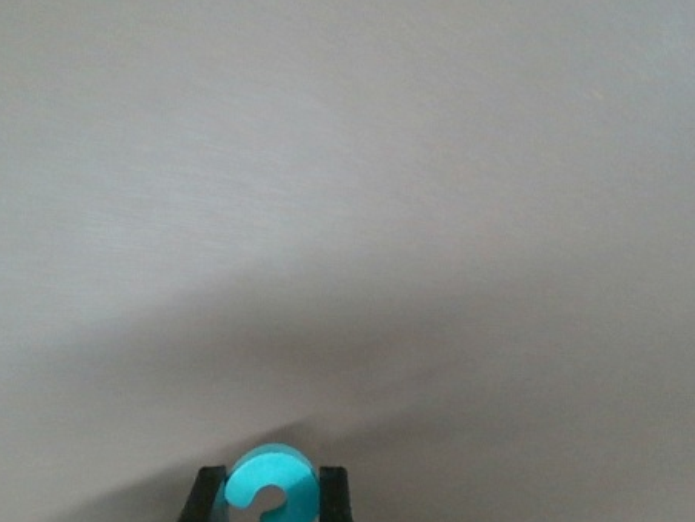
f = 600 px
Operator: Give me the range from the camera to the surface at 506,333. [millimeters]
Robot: It's roughly 212 millimeters from the lens.
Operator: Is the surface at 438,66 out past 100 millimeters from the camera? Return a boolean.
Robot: True
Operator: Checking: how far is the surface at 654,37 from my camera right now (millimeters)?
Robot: Around 221 millimeters.
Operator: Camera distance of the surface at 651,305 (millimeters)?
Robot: About 220 millimeters from the camera.
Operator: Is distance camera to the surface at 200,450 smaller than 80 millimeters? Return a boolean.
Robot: False
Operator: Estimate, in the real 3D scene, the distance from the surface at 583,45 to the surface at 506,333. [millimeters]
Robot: Around 105 millimeters.
